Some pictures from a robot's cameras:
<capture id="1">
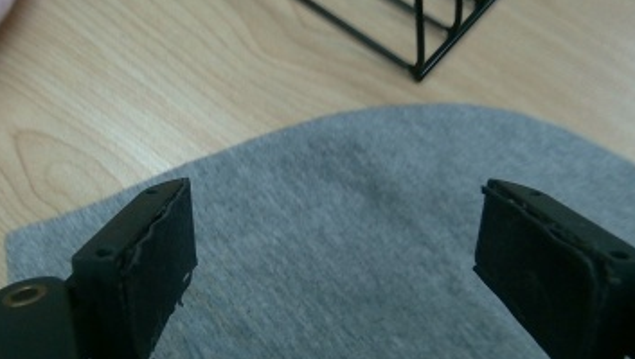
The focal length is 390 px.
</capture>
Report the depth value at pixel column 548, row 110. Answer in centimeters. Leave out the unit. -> 17.9
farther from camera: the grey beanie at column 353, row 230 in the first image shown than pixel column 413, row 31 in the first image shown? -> No.
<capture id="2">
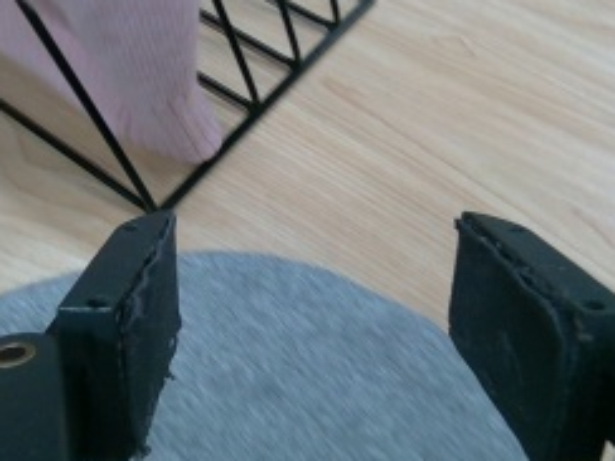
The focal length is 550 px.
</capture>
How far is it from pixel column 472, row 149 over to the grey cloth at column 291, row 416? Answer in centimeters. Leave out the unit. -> 13.3
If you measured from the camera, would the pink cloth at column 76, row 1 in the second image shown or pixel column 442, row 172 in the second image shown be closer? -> pink cloth at column 76, row 1 in the second image shown
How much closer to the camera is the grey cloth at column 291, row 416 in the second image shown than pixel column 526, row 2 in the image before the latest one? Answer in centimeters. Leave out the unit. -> 4.1
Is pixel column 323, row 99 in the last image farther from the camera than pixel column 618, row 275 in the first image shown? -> Yes.
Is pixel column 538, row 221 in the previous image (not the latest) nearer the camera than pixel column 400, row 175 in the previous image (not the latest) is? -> Yes.
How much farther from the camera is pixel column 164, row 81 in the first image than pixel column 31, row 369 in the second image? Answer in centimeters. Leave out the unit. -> 9.7
